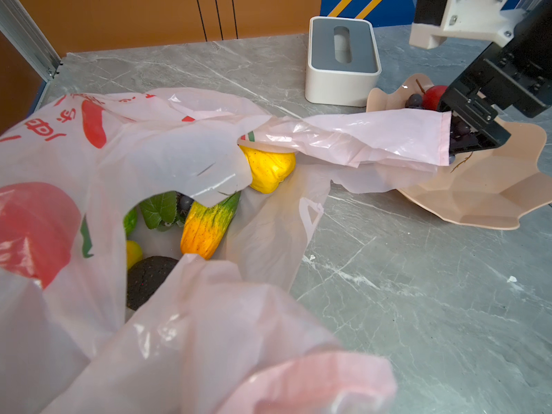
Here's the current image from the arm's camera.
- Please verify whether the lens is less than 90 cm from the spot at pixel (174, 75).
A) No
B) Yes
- B
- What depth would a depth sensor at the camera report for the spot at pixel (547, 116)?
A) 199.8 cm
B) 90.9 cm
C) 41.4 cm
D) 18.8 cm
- C
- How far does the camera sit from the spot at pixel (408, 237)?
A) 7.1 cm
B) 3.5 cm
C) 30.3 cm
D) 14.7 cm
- C
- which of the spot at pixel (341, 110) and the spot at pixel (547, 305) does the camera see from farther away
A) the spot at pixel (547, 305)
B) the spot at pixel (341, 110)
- B
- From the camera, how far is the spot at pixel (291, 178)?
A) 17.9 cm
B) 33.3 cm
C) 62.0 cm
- B
